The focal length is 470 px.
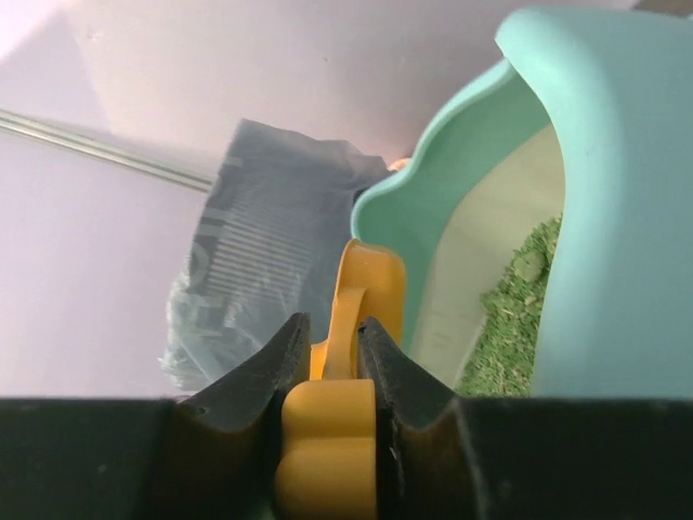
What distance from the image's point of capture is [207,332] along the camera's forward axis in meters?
0.410

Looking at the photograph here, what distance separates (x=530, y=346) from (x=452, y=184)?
143mm

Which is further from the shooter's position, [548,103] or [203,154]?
[203,154]

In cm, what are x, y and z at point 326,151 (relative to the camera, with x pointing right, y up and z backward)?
(-2.1, 11.5, -49.6)

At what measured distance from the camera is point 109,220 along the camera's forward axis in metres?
0.958

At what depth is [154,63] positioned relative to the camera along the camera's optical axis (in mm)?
687

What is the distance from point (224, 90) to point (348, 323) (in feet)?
2.090

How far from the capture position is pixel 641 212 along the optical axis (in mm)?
132

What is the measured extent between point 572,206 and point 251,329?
317mm

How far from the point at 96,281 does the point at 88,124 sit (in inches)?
12.13

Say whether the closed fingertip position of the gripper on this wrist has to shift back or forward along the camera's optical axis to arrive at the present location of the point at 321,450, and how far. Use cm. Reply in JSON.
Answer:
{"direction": "back", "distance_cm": 7.8}

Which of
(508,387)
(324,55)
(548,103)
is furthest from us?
(324,55)

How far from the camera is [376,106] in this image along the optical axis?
66.1 centimetres

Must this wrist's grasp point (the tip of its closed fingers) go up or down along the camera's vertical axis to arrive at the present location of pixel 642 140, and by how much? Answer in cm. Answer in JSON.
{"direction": "up", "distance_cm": 5.5}

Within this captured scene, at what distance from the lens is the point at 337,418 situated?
0.245 feet

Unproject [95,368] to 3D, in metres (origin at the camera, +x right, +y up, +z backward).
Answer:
(-0.482, -0.209, -0.886)

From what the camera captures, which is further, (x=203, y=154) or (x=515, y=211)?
(x=203, y=154)

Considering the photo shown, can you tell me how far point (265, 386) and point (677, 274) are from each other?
0.376 ft

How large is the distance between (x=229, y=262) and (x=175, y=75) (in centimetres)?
44.1

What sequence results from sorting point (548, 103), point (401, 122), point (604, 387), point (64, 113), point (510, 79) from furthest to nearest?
point (64, 113) → point (401, 122) → point (510, 79) → point (548, 103) → point (604, 387)

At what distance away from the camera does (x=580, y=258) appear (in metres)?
0.133

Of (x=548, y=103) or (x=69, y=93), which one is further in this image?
(x=69, y=93)

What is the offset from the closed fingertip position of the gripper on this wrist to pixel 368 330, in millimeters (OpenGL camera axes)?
(10, 1, 25)

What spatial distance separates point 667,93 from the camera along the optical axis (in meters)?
0.144

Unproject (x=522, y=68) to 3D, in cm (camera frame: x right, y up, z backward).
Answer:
(6.2, 6.8, -16.6)

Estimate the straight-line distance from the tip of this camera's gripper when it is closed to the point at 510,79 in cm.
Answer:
15.9

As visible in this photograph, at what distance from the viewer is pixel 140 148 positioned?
954 mm
